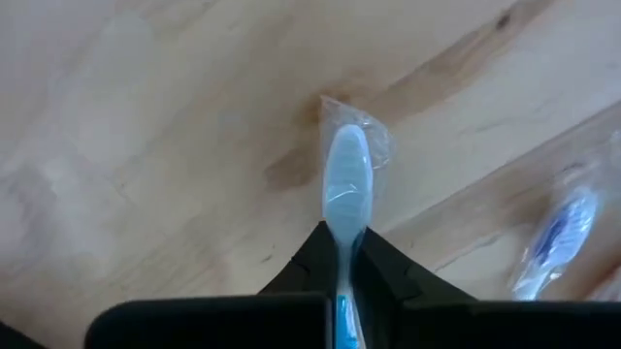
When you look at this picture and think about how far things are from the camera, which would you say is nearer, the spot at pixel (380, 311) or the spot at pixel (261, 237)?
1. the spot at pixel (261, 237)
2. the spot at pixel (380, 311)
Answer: 2
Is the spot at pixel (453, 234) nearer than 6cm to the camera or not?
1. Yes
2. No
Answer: 2
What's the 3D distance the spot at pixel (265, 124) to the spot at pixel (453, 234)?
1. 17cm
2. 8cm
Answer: 2
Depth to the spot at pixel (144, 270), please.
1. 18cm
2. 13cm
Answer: 2
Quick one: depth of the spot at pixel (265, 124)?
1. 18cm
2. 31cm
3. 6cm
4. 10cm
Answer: 4
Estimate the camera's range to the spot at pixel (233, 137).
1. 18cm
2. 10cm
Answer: 2
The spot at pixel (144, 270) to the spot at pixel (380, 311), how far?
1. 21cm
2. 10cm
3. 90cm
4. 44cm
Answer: 2
